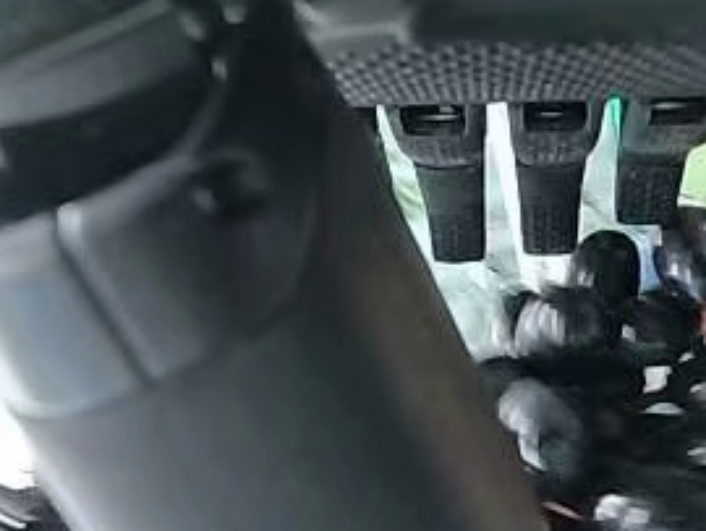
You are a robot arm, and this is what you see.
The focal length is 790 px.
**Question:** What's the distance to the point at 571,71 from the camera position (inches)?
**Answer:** About 2.9 in

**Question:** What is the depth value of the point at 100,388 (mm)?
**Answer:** About 65 mm

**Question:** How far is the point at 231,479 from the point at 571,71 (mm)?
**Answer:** About 49 mm

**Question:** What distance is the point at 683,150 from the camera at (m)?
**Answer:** About 0.131 m

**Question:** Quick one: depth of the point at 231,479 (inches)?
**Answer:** About 2.7 in

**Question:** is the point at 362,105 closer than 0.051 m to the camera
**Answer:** No

